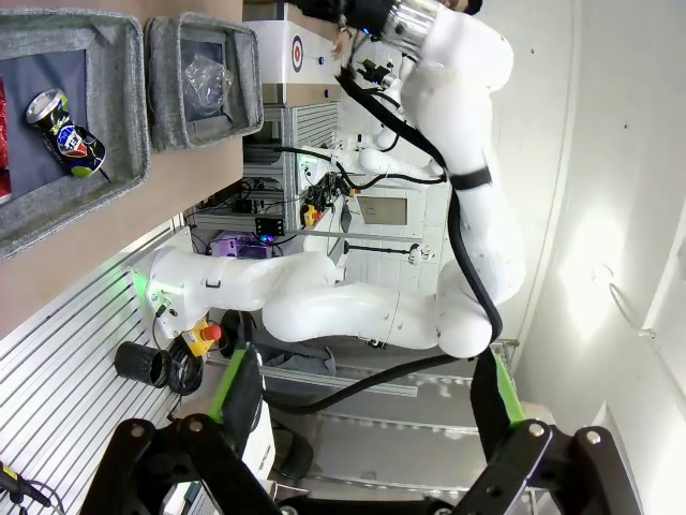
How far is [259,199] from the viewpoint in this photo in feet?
8.374

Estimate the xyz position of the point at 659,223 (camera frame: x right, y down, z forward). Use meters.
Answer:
(1.617, -0.202, 1.546)

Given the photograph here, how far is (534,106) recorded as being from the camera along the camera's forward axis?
276.0 centimetres

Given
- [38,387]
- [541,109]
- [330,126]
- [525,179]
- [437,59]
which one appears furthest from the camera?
[525,179]

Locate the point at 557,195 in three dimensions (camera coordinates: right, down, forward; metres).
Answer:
(1.817, -0.577, 2.993)

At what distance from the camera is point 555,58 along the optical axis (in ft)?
8.328

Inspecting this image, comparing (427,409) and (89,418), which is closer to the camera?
(89,418)

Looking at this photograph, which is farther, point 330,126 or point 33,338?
point 330,126

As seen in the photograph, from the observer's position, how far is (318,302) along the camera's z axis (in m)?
0.699

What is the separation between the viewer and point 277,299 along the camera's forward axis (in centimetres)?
70.9

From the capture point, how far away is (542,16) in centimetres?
242.1

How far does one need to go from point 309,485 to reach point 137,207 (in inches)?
108.68

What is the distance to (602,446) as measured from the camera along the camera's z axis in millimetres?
81

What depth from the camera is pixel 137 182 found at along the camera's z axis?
435 mm

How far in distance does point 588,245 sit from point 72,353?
2892mm

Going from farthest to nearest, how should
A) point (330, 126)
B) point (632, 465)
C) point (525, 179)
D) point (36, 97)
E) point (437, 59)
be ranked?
point (525, 179), point (330, 126), point (632, 465), point (437, 59), point (36, 97)

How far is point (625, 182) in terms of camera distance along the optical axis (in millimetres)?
1912

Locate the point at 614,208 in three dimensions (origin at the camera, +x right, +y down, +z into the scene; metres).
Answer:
(1.701, -0.344, 2.054)

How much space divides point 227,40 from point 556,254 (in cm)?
311.7

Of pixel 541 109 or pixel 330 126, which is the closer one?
pixel 330 126

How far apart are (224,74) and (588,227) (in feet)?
8.661

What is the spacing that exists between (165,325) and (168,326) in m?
0.010

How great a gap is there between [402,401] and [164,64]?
3296mm
